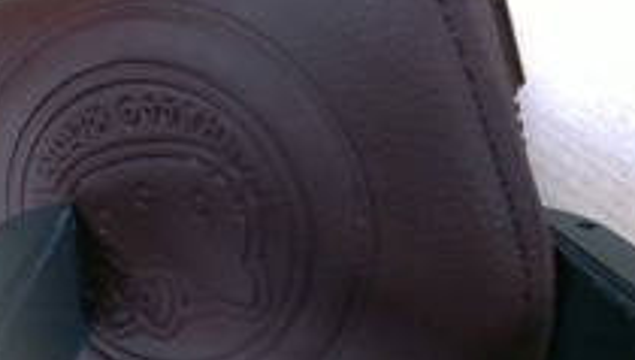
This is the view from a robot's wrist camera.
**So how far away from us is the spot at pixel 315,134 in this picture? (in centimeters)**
8.6 centimeters

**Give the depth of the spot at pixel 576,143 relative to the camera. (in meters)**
0.113 meters

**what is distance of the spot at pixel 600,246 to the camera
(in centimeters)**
8.6 centimeters

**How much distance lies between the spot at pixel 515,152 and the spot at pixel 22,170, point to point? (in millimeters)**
67 millimeters

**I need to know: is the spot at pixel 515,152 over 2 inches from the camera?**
yep

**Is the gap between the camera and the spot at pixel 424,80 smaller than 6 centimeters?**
nope

